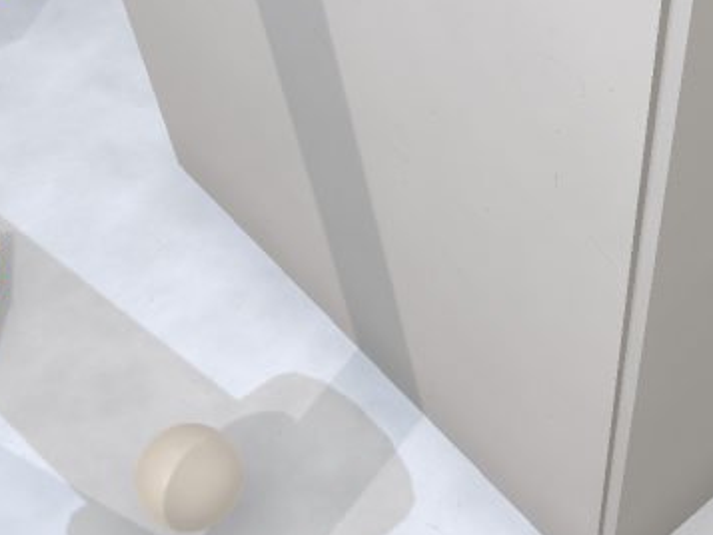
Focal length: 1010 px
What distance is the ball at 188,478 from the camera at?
approximately 514 mm
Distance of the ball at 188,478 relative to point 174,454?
approximately 14 mm
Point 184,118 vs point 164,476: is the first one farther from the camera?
yes
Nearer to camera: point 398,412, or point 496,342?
point 496,342
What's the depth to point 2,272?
approximately 701 mm
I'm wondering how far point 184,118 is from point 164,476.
approximately 259 mm
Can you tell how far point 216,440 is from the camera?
approximately 530 mm
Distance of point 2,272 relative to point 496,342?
approximately 398 mm
